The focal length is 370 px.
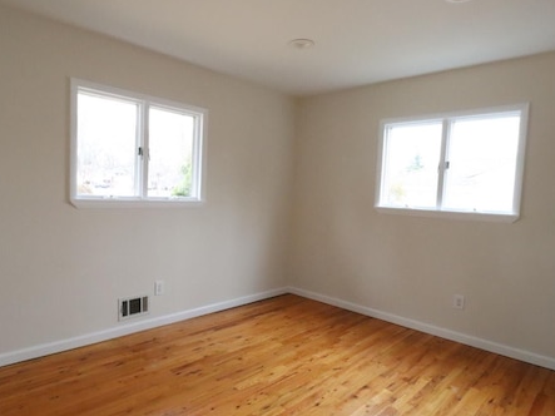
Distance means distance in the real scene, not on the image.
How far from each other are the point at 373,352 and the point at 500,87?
250 centimetres

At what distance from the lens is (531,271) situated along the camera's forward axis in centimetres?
320

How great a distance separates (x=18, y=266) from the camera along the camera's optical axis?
2553 mm

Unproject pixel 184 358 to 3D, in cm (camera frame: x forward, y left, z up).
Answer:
(283, 73, -119)

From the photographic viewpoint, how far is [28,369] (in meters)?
2.48

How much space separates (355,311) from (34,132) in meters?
3.58

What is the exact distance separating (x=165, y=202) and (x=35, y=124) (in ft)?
4.02

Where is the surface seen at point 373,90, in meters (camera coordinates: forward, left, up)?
(4.12, -1.02, 1.25)

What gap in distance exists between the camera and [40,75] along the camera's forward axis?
262cm

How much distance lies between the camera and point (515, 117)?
131 inches

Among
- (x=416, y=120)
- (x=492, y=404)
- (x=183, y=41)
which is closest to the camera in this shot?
(x=492, y=404)

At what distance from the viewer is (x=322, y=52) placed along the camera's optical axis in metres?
3.21

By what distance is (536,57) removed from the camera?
10.4ft

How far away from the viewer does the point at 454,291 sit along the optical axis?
11.8 feet

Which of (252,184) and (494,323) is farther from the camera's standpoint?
(252,184)

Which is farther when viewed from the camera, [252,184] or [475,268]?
[252,184]

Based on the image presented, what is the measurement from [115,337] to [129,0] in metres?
2.62

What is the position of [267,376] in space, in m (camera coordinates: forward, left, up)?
(2.65, 0.08, -1.23)

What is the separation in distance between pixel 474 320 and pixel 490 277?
43 centimetres

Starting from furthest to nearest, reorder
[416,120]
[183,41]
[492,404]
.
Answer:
[416,120]
[183,41]
[492,404]

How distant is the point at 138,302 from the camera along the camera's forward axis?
3299 millimetres

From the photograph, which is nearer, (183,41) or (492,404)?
(492,404)

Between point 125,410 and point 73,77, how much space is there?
2402 mm
